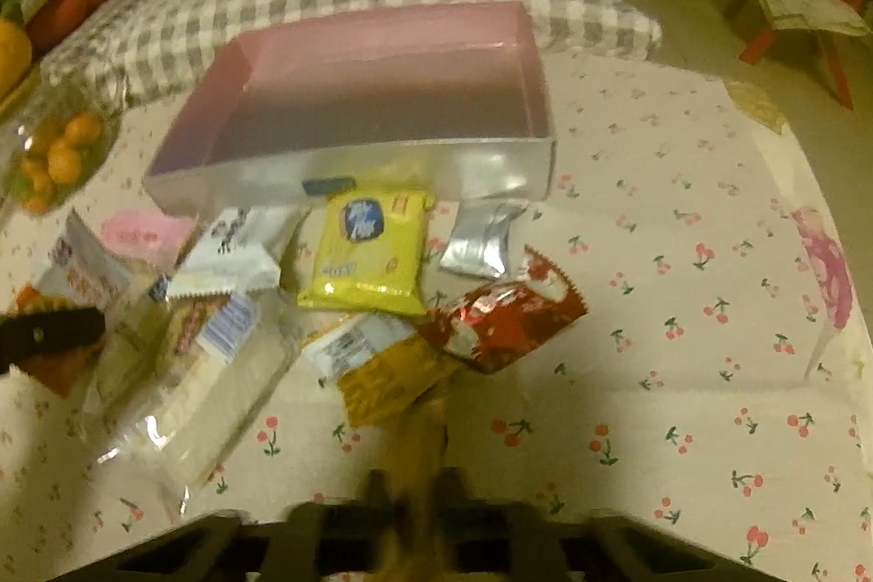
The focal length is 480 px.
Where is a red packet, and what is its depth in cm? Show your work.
Location: (497, 322)
Endpoints: (481, 286), (527, 352)
Apparent size = sqrt((527 - 481)^2 + (352 - 286)^2) = 80 px
Physical size: about 3.5 cm
Depth = focal length * physical size / apparent size = 480 * 3.5 / 80 = 21.0 cm
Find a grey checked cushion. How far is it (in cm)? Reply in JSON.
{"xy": [167, 45], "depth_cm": 35.5}
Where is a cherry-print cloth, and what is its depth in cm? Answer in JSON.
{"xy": [673, 407], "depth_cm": 20.2}
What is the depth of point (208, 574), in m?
0.067
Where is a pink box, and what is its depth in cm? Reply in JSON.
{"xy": [433, 97], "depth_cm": 31.8}
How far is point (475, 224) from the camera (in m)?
0.247
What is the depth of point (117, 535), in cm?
21.5
